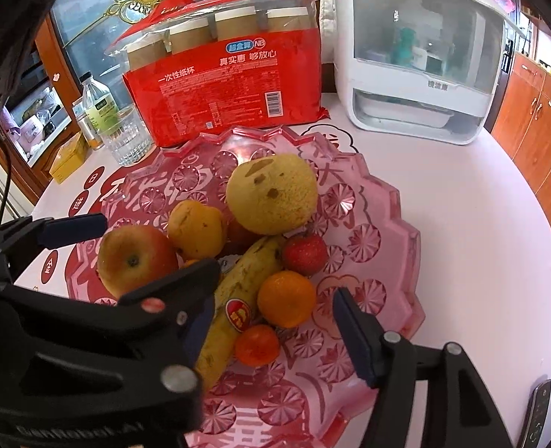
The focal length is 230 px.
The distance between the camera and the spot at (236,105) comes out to 29.3 centimetres.
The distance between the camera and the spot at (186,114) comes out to 29.4 centimetres.
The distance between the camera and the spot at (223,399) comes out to 11.1 centimetres.
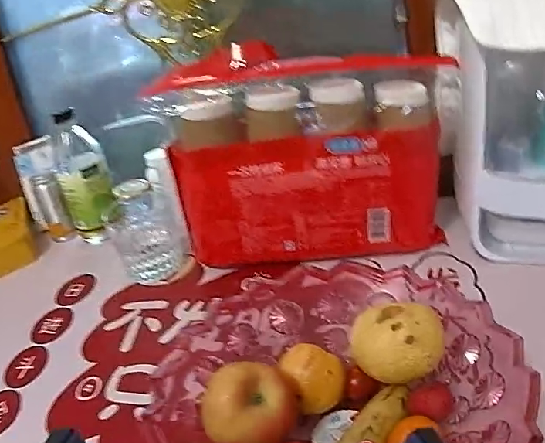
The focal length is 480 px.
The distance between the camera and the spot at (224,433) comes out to 28.7 centimetres.
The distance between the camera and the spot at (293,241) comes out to 52.5 centimetres.
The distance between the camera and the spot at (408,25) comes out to 56.5 centimetres.
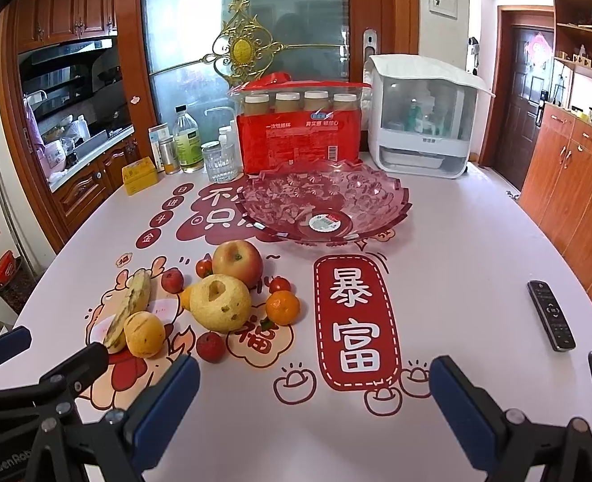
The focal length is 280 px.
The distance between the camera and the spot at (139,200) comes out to 64.3 centimetres.
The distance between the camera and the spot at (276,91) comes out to 56.7 centimetres.
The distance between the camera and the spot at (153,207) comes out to 59.5 centimetres.
